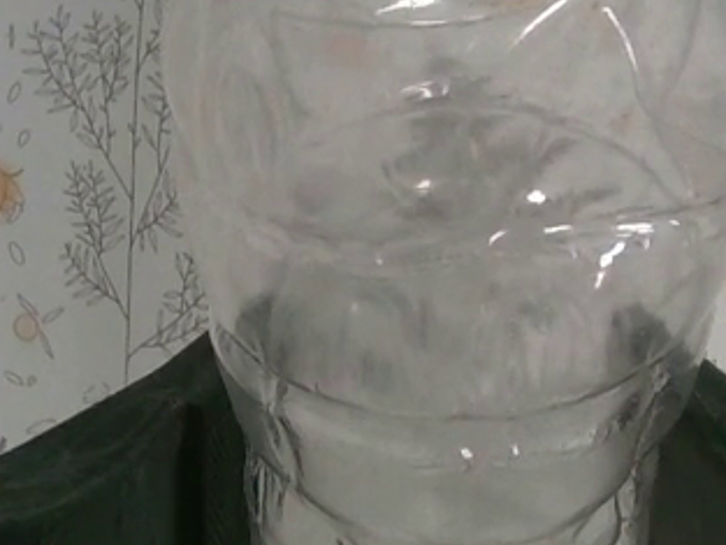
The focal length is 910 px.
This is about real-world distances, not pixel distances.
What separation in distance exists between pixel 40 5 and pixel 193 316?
11.6 centimetres

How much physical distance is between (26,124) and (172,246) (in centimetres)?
6.7

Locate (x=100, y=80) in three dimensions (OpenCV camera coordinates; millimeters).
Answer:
(-86, -64, 305)

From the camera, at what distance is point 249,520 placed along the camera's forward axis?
0.409 feet

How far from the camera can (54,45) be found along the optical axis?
0.31 metres

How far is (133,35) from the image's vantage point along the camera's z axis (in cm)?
30.0

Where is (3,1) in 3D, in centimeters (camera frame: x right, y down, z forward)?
(-12.1, -9.2, 31.1)

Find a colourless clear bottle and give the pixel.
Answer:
[462, 207]

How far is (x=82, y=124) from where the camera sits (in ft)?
1.01

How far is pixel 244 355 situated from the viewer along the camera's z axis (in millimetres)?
120

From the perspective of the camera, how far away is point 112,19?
0.30 m

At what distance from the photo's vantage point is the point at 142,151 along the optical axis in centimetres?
30.5

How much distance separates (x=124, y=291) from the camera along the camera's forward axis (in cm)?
31.4
